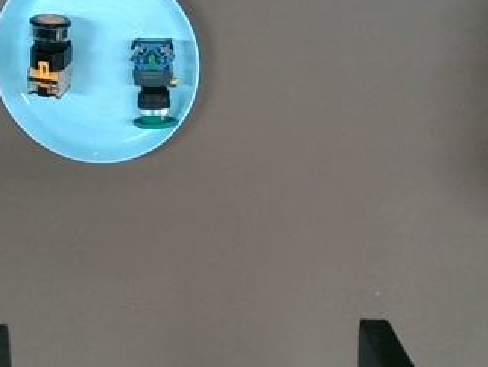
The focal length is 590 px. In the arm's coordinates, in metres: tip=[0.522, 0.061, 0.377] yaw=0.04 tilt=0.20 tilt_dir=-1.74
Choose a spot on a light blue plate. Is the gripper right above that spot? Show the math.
Light blue plate: pixel (114, 3)
Going straight down, the gripper lands at: (230, 60)
Error right in the image ≈ -0.101 m
Error up in the image ≈ 0.053 m
Image right, in the arm's axes = (cos(yaw), sin(yaw)) = (cos(0.04), sin(0.04)) = (0.999, 0.040)
Image up, in the arm's axes = (-sin(yaw), cos(yaw)) = (-0.040, 0.999)
Move = error right * image right + error up * image up = -0.101 * (0.999, 0.040) + 0.053 * (-0.040, 0.999) = (-0.103, 0.049) m
Goal = tip + move = (0.522, 0.061) + (-0.103, 0.049) = (0.419, 0.110) m
Distance to move = sqrt((-0.103)^2 + 0.049^2) = 0.114 m
Lined up (within 0.02 m)? 0.114 >= 0.02, so no
